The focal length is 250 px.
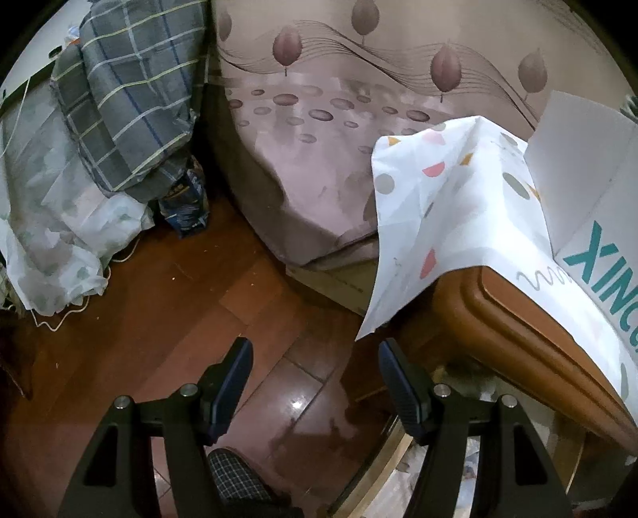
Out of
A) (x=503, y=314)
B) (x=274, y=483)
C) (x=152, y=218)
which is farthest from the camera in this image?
(x=152, y=218)

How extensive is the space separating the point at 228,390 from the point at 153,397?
1.882 ft

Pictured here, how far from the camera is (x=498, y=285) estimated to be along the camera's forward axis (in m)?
0.087

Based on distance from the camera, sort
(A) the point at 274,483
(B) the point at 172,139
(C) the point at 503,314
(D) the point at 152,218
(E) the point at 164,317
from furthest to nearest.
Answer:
(D) the point at 152,218
(E) the point at 164,317
(B) the point at 172,139
(A) the point at 274,483
(C) the point at 503,314

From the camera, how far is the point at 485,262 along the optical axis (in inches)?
3.71

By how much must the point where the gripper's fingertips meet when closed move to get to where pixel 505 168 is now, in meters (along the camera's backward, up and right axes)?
(-0.024, 0.130, 0.170)

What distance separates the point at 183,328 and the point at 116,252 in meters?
0.397

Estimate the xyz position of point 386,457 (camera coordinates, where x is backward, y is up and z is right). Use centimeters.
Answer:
(-17.3, -16.9, 6.5)

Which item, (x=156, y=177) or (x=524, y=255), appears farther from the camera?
(x=156, y=177)

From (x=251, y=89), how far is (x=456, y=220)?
46.5 cm

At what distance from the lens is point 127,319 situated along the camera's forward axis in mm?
546

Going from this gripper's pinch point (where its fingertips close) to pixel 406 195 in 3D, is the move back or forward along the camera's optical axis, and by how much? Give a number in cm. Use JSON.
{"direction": "forward", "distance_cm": 20.7}

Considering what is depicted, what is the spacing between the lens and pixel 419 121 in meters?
0.339

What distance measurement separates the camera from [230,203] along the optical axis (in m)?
0.815

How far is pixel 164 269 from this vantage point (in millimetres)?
649

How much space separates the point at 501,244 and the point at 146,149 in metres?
0.653

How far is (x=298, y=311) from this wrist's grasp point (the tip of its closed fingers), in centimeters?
47.8

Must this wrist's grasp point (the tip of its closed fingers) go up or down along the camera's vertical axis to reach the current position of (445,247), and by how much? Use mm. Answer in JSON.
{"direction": "up", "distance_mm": 51}

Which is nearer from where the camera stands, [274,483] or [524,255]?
[524,255]

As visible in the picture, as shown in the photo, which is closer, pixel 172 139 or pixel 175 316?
pixel 172 139

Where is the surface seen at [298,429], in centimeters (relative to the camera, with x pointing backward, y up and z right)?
(-44.9, -33.1, -3.5)

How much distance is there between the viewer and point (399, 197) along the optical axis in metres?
0.342

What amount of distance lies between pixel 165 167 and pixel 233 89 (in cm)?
25.7

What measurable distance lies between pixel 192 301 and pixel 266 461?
1.451ft

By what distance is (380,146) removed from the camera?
33.5 cm

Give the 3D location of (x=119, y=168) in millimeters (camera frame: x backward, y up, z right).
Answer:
(-478, 302, -555)

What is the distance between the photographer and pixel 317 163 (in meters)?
0.430
